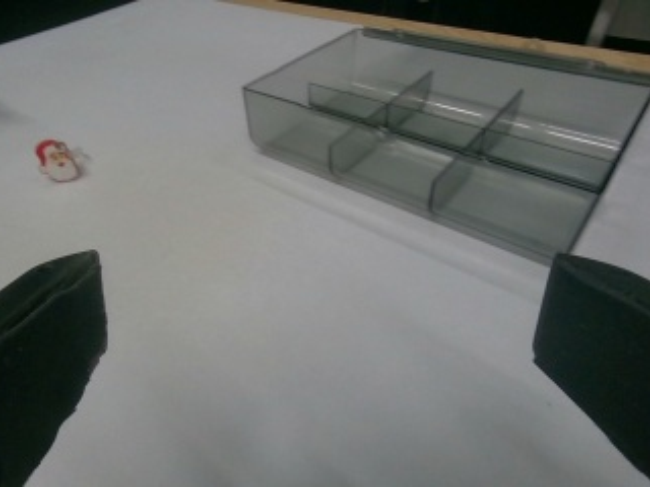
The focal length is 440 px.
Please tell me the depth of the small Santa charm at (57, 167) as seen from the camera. 271mm
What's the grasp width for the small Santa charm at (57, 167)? 22mm
